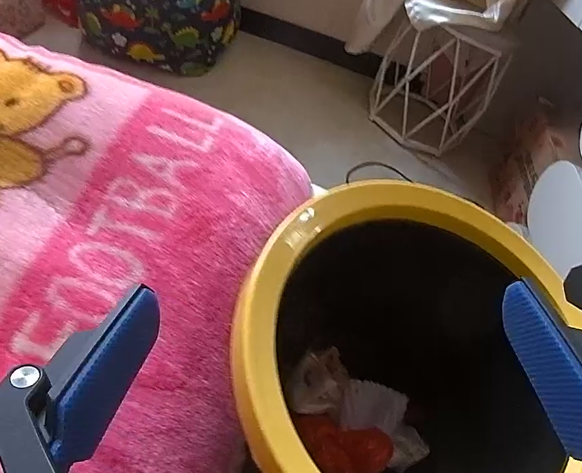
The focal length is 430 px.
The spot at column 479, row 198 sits 118.6 cm from the camera.
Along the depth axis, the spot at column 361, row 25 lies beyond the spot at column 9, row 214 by 91.8 cm.
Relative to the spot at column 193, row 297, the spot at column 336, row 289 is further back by 8.0 cm.
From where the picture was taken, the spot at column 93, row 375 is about 8.2 cm away.
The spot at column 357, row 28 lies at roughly 117.3 cm from the camera.
